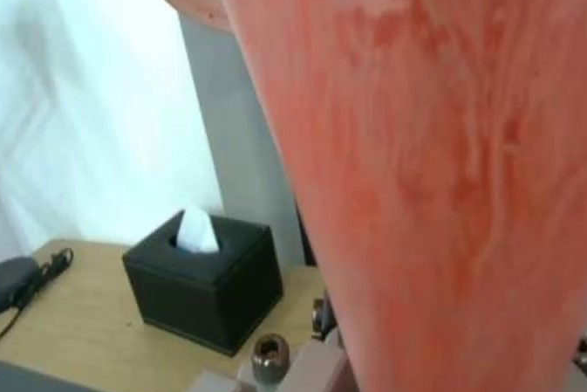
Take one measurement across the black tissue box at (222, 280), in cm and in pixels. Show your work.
Real size: about 22.6 cm
Edges: (135, 246), (276, 302)
Apparent size = sqrt((276 - 135)^2 + (302 - 246)^2) = 152 px
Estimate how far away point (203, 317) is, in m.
0.578
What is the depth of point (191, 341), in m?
0.624
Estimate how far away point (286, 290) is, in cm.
67.8
